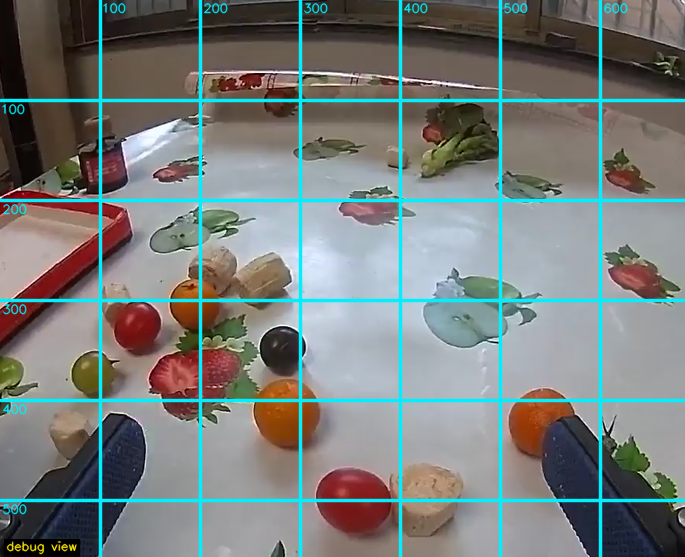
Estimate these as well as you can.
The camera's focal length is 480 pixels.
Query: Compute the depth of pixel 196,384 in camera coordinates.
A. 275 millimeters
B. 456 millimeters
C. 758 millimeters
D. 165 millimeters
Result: A.
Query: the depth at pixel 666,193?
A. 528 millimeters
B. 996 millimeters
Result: A.
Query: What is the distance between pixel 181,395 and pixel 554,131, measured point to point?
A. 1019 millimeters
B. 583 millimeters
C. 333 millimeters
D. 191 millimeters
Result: B.
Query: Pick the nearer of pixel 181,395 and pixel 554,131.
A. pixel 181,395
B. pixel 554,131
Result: A.
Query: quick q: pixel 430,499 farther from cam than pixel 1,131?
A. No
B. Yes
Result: A.
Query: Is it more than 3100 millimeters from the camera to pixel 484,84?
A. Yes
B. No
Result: B.
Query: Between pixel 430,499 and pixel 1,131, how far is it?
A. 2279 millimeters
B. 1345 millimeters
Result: A.
